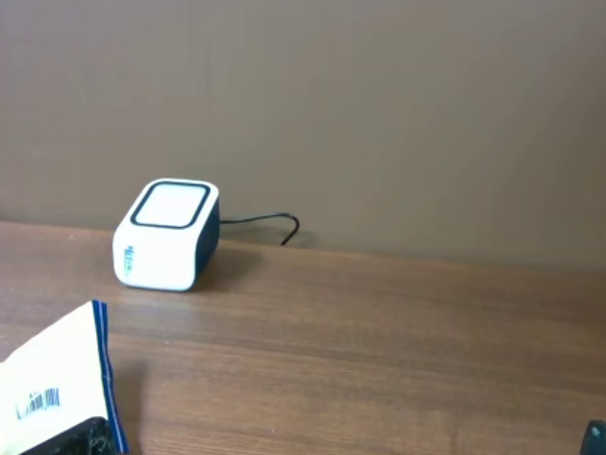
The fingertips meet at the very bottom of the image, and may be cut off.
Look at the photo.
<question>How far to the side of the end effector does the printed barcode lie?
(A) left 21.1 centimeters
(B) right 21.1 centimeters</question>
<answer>A</answer>
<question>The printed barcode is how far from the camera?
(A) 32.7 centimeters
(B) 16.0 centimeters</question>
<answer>A</answer>
